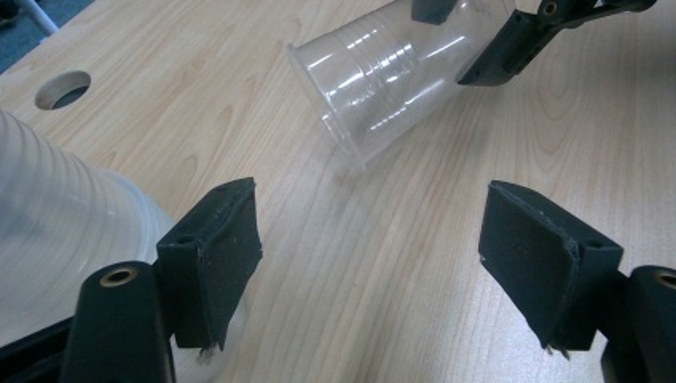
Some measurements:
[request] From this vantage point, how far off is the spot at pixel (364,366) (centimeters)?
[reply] approximately 16.3 cm
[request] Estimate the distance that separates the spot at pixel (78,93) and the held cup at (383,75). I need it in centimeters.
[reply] approximately 31.1 cm
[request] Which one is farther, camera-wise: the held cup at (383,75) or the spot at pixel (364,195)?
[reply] the spot at pixel (364,195)
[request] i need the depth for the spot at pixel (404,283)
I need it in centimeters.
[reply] approximately 18.2 cm
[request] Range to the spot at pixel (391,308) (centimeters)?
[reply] approximately 17.6 cm
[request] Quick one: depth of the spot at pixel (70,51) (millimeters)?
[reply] approximately 339 mm
